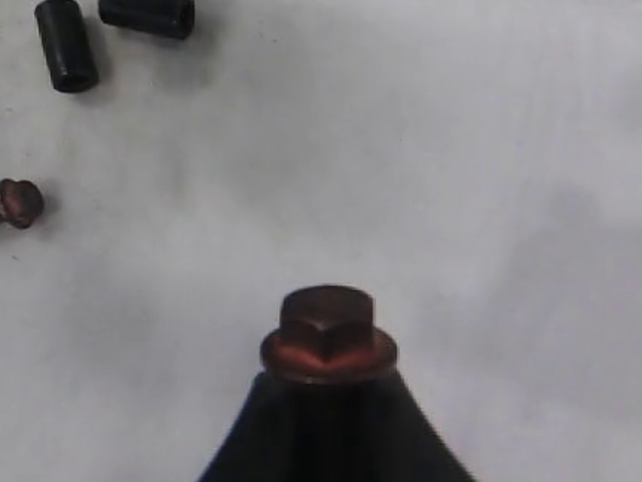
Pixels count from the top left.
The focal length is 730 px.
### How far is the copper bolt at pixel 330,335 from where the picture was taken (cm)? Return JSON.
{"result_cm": 9.5}

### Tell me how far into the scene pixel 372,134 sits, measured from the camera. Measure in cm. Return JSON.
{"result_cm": 27.2}

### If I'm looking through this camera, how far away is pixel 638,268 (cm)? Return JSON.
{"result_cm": 25.7}

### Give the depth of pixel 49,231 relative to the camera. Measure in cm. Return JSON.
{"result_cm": 28.2}

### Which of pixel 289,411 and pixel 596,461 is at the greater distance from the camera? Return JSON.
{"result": "pixel 596,461"}

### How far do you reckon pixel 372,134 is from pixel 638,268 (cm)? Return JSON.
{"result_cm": 10.5}

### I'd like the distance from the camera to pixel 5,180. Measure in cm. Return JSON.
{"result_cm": 27.2}

